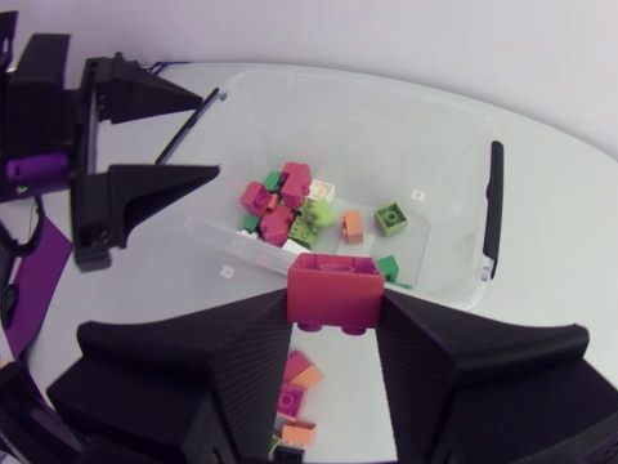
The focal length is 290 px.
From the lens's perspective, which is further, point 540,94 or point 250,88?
point 540,94

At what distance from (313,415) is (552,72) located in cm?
65.1

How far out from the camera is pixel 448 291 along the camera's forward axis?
8.19 inches

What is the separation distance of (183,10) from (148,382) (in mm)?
799

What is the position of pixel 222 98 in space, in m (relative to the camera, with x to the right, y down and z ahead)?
(-0.095, -0.140, 0.280)

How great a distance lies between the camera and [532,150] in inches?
15.29

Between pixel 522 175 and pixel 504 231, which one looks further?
pixel 522 175

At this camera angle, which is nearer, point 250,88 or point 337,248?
point 250,88

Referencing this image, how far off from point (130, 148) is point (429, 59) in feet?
2.13

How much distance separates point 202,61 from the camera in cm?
67.1

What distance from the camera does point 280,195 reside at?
387 mm

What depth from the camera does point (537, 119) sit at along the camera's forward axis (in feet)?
1.39

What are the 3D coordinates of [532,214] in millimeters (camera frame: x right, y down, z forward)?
(328, -22, 341)

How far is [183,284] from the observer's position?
38.4 cm

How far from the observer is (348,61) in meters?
0.53

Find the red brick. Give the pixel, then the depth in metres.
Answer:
[335, 291], 0.092 metres

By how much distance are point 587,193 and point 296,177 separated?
0.49 meters

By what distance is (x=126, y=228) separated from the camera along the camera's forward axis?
14.9cm
